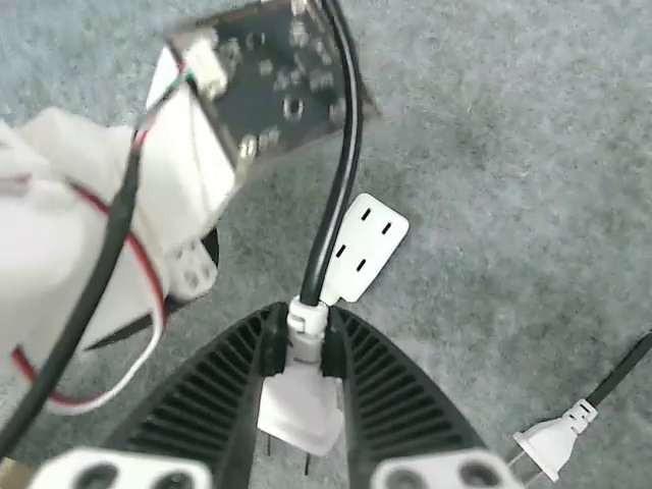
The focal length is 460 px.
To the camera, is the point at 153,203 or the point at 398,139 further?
the point at 398,139

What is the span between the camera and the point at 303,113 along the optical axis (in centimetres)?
11.8

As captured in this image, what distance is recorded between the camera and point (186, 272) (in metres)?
0.157

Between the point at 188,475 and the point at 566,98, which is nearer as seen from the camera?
the point at 188,475

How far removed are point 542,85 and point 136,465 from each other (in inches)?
10.40

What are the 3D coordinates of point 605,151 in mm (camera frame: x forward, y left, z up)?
(247, -151, 47)

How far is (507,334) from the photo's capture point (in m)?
0.239

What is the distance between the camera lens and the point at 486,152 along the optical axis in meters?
0.252

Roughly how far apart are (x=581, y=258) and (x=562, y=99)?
0.284 feet

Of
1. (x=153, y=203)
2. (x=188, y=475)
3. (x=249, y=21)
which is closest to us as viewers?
(x=188, y=475)

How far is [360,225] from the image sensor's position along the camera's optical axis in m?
0.250

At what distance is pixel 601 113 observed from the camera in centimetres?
24.9

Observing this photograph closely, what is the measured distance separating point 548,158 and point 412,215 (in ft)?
0.257

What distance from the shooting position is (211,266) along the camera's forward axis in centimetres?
16.9

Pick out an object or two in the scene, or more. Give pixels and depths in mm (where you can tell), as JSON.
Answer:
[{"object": "outlet socket", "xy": [362, 250], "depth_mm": 248}, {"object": "white plug", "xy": [299, 408]}]

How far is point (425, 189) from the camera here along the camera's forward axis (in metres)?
0.252

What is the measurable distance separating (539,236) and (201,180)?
189mm

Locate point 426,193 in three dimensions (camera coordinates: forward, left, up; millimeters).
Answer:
(252, -58, 25)
